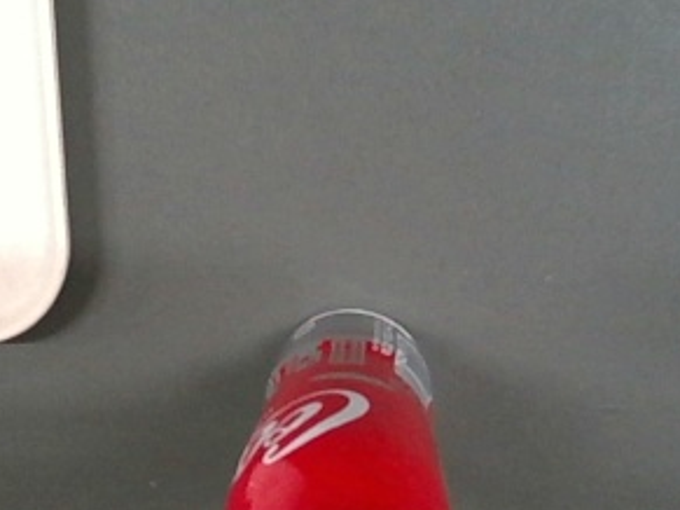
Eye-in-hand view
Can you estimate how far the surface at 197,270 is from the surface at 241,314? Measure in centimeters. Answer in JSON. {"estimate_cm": 2.0}
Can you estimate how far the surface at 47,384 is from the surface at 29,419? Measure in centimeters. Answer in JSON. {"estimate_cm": 1.5}
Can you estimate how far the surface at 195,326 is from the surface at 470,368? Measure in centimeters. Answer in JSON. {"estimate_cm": 9.2}
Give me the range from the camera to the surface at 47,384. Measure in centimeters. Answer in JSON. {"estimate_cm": 30.1}
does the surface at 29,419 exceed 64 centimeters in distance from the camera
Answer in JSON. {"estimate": false}
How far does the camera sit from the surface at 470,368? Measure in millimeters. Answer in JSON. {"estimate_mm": 299}
